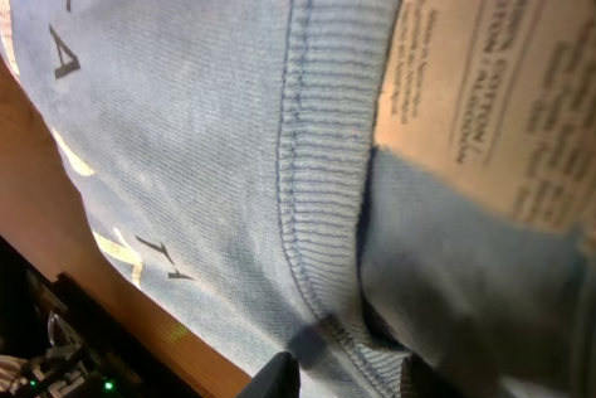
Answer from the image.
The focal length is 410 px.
(1) To aim at the cloth at x=205, y=98, where should the TCP go, across and up or down? I need it in centimetres. A rough figure will do. Number only. Use signs: + is right and down.
Solution: (-3, -6)
(2) Does the end effector have to travel left to line up with the small tag at x=523, y=77?
Solution: Nope
